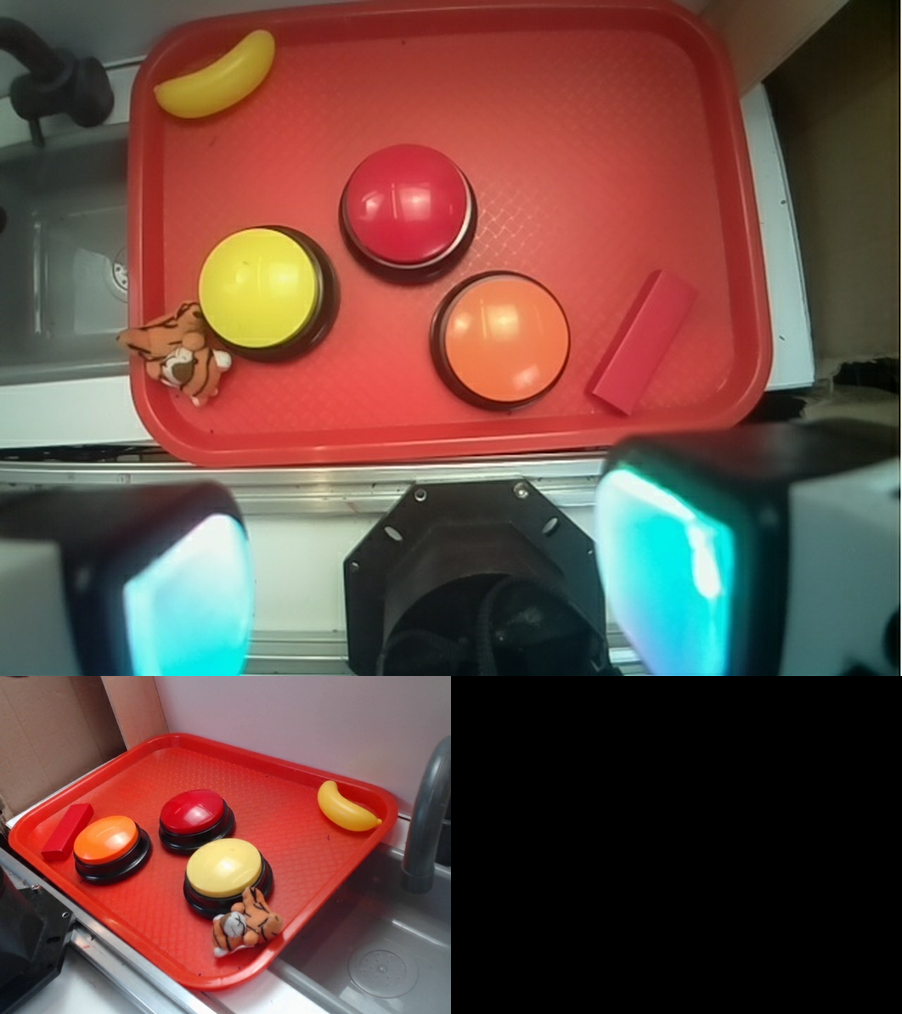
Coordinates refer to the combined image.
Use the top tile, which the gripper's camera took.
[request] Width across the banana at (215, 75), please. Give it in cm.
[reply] about 3.1 centimetres
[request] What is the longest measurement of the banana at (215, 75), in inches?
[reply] about 3.5 inches
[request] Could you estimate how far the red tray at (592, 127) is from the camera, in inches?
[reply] about 13.2 inches
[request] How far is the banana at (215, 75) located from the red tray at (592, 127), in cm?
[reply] about 27.4 centimetres
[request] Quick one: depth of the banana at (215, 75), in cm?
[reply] about 31.4 centimetres
